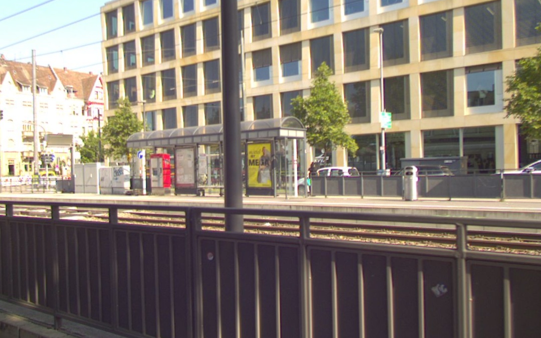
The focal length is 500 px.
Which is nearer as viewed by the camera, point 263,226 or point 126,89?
point 263,226

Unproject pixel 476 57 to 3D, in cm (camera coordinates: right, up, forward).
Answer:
(1251, 673, 3345)

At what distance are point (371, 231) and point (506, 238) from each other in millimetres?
2774

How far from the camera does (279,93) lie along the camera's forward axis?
40.9 m

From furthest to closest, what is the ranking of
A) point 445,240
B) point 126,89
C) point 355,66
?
point 126,89
point 355,66
point 445,240

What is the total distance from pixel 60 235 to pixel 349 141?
960 inches

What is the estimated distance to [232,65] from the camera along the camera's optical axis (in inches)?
112

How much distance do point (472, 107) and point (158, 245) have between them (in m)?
30.7

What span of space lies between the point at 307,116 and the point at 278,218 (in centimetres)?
1782

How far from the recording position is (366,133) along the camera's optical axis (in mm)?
37220

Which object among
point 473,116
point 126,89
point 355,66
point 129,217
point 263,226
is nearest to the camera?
point 263,226

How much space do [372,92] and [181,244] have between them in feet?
104

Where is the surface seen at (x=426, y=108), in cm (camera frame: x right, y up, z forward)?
(1019, 391, 3547)

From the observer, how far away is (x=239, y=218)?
15.8 metres

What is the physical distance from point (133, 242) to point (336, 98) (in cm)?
2520

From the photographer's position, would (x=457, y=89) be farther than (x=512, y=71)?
Yes

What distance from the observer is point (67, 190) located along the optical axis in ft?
95.4

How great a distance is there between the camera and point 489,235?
37.2 ft

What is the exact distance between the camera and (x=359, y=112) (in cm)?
3787

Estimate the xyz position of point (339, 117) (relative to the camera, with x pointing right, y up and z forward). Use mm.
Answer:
(4060, 3044, 31264)

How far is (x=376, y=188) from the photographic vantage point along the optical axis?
18064 millimetres

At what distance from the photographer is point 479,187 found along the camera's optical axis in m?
16.4

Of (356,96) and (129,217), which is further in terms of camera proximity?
(356,96)
